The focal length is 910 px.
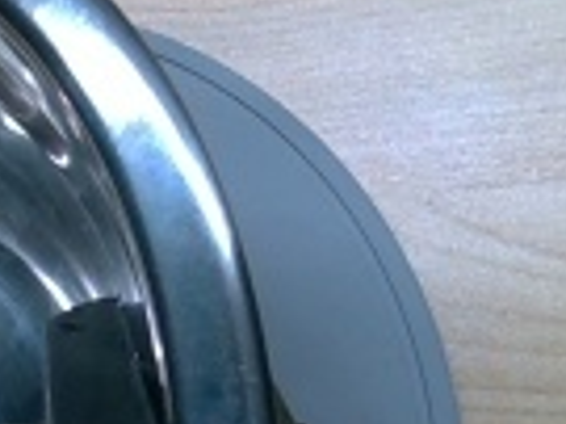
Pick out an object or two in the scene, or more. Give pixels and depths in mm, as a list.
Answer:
- round grey plate [362,266]: 144 mm

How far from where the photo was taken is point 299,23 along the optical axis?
0.163 m

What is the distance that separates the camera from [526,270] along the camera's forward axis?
0.490 feet

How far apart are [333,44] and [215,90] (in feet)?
0.072

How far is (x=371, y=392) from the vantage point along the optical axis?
0.138 m

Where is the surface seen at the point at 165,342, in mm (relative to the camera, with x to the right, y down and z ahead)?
(-10, 11, 77)

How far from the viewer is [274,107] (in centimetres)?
15.3

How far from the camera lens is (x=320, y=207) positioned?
147 mm

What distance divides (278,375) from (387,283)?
0.070 feet

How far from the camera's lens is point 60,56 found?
0.085 meters

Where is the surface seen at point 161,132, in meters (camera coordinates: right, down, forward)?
(-0.011, -0.007, 0.082)

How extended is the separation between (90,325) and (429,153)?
3.12 inches

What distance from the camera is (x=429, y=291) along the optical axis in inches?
5.83

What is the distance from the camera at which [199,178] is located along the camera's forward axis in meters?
0.081
